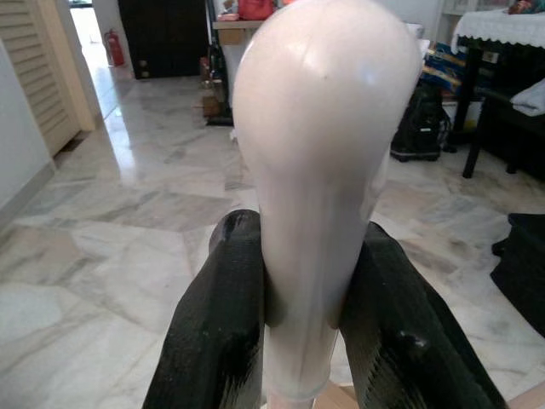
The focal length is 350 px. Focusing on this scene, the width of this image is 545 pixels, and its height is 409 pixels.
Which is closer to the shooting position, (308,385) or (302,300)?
(302,300)

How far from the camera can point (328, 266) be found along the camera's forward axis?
0.067 m

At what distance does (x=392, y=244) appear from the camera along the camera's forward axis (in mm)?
74

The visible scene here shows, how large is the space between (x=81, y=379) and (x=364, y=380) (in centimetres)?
110.8

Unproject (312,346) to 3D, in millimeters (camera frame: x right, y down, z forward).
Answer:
(10, 37, 89)

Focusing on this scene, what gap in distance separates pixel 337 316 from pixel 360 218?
0.097ft

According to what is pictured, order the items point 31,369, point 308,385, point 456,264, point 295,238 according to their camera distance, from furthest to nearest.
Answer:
point 456,264, point 31,369, point 308,385, point 295,238

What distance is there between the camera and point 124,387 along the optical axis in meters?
0.914

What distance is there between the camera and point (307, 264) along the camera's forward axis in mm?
66

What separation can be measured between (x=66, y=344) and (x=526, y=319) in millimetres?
1364

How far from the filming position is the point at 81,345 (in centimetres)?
101.2

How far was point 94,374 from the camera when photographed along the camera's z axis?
37.08 inches

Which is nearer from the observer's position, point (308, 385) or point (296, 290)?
point (296, 290)

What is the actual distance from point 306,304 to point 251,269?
0.057 ft

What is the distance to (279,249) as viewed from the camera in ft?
0.219

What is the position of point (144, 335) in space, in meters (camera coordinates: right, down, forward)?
(-0.391, 0.392, 1.034)

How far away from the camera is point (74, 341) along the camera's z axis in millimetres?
1023

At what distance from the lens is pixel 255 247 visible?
0.070m

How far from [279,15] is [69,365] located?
1.170 meters

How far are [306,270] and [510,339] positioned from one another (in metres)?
1.198

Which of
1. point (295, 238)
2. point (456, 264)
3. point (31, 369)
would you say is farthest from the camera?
point (456, 264)

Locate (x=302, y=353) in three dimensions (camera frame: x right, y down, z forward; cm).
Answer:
(0.7, 4.0, 9.2)

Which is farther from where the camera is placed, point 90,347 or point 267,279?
point 90,347
